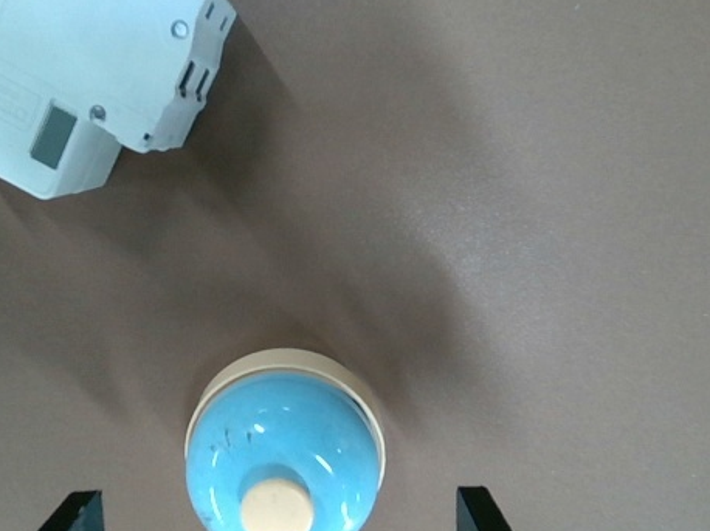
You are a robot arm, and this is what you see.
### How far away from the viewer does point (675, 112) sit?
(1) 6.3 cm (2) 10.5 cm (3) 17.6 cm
(3) 17.6 cm

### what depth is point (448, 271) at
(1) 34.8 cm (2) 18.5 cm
(2) 18.5 cm

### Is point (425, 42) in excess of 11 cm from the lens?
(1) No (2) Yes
(2) Yes

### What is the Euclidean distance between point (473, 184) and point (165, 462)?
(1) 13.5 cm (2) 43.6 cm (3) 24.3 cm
(1) 13.5 cm

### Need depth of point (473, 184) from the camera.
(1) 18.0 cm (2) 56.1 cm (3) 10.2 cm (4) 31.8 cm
(1) 18.0 cm

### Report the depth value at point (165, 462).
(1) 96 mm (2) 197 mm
(2) 197 mm

